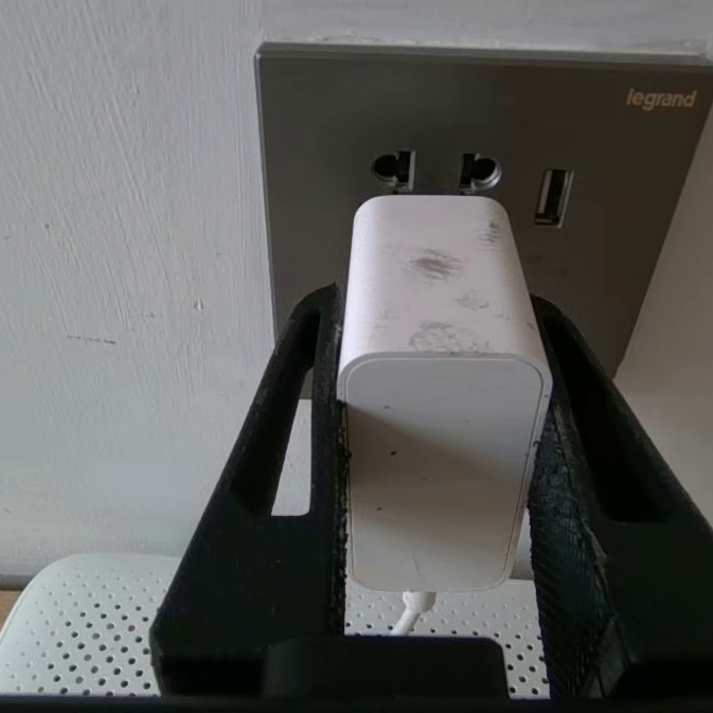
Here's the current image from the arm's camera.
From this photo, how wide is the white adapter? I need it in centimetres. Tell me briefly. I'd estimate 3.0 centimeters.
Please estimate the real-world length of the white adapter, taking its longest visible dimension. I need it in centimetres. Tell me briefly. It's 7.1 centimeters long.
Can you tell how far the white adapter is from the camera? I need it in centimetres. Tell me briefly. Roughly 9.6 centimeters.
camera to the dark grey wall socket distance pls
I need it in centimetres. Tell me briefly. The depth is 13.2 centimeters.
